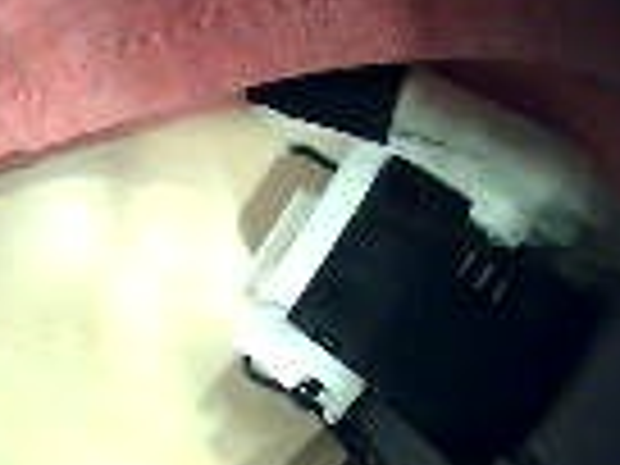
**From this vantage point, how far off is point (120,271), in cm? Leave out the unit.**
7

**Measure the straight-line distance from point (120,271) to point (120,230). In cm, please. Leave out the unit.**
1

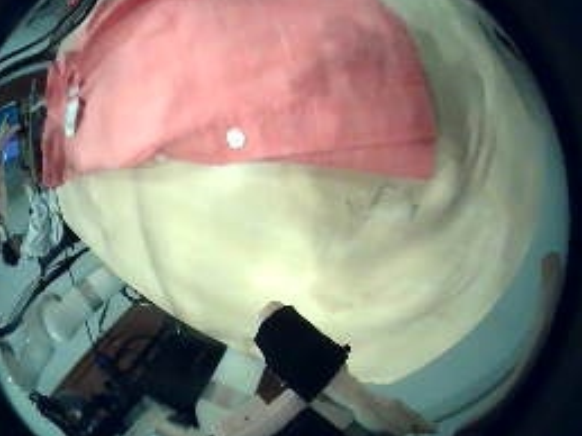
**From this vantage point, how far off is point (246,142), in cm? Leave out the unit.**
10

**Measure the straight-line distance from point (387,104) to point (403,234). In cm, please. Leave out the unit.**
9

